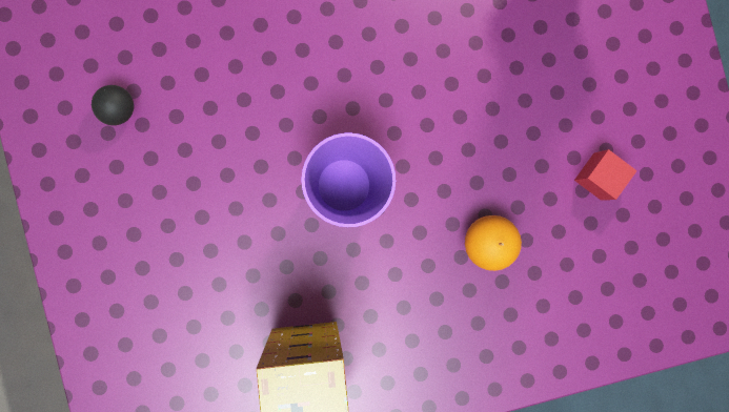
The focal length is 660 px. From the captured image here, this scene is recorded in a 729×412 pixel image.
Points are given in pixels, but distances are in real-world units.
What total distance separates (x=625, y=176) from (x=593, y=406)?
102.1cm

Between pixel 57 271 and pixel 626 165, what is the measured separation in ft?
2.05

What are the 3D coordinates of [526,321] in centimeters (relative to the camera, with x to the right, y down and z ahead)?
(18.1, 12.9, 74.4)

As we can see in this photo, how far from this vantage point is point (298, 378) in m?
0.53

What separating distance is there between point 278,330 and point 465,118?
312 mm

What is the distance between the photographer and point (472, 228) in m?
0.70

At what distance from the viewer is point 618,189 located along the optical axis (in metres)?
0.71

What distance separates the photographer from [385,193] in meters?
0.64

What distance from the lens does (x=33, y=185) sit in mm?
707

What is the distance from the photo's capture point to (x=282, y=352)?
1.920 ft

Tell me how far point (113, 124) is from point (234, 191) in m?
0.14

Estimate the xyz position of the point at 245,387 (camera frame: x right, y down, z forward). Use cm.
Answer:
(-13.0, 19.9, 72.0)

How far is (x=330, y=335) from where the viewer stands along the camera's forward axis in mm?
645

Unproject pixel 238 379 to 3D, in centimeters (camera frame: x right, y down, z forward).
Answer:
(-13.8, 19.1, 72.0)

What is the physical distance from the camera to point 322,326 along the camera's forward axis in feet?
2.31

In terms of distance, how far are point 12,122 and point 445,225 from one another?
0.49 m

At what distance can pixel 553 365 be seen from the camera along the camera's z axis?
2.445ft
